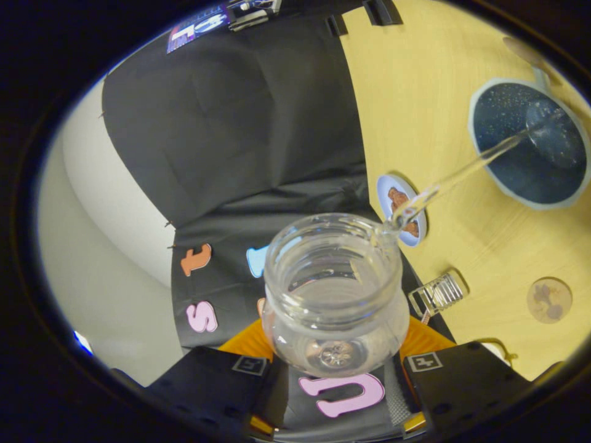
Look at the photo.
Question: Tell me how far into the scene the spot at pixel column 433, row 153 sits, measured from the camera. In inches, please. Format: JSON
Answer: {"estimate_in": 10.6}

Question: Let me know the depth of the wooden table at column 420, row 92. In inches, please. Format: JSON
Answer: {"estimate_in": 8.5}

Question: What's the distance to the spot at pixel column 173, row 187 from the camera position (inches)? Format: JSON
Answer: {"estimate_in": 56.0}

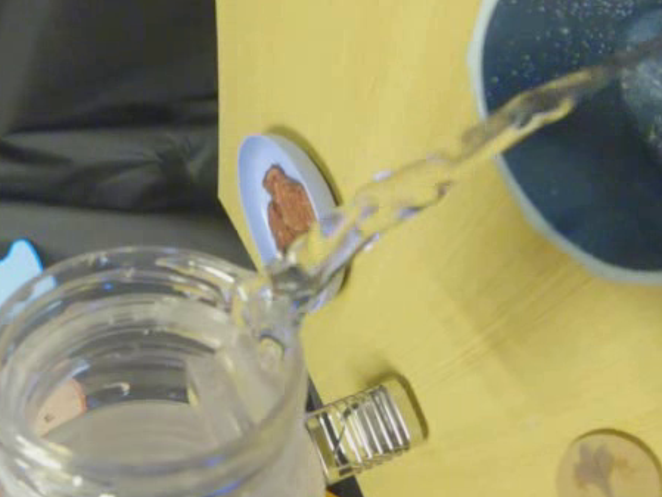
Question: Tell me how far into the scene the spot at pixel column 67, row 157 sits, measured from the camera. In inches, please. Format: JSON
Answer: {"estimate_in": 39.4}

Question: Let me know the depth of the spot at pixel column 364, row 294. In inches, please. Format: JSON
Answer: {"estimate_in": 18.6}

Question: What's the distance to the spot at pixel column 468, row 325 from the camera position (inches)? Format: JSON
Answer: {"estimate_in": 13.5}

